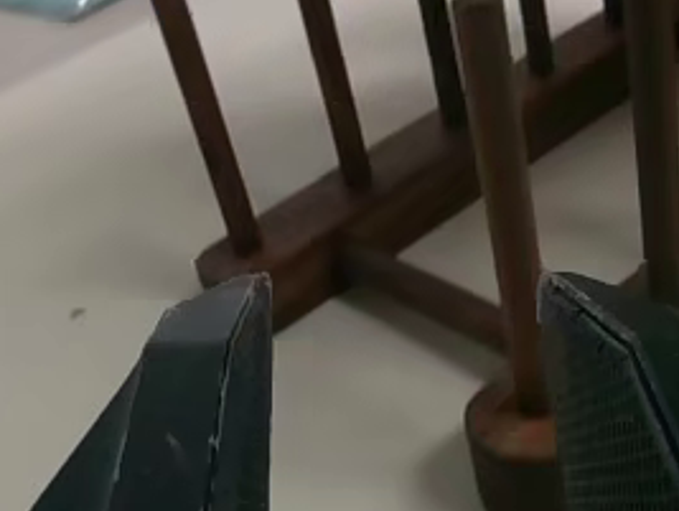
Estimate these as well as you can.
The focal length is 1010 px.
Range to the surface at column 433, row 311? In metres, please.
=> Approx. 0.232 metres.
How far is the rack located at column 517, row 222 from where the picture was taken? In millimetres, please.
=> Approx. 164 millimetres.
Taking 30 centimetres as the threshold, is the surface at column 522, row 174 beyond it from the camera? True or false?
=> False.
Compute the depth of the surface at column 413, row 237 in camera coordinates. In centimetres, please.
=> Approx. 27.3 centimetres.
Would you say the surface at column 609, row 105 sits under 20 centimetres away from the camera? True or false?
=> False.
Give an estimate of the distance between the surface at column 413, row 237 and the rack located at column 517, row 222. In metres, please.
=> Approx. 0.110 metres.
